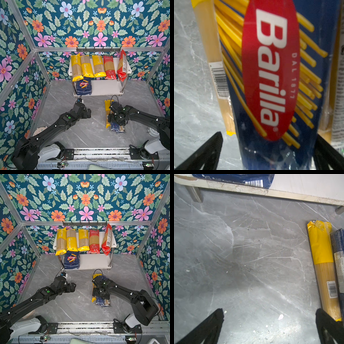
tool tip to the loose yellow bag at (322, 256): 224 mm
